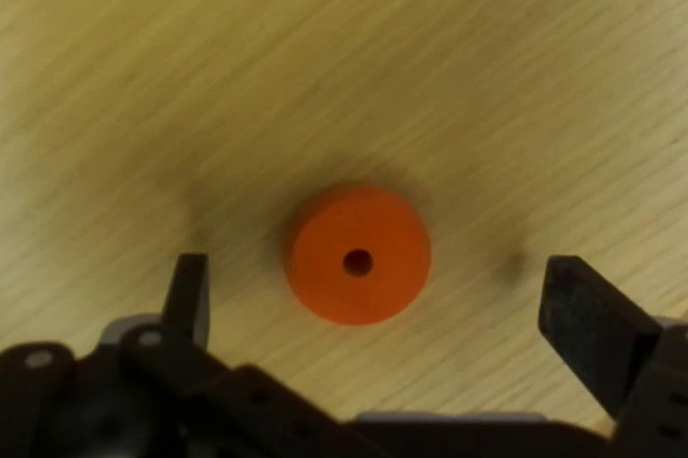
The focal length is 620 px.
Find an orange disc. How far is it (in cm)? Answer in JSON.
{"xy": [357, 257], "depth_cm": 16.0}
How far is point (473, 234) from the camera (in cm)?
16.5
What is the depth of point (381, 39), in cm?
14.7
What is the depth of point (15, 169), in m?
0.155
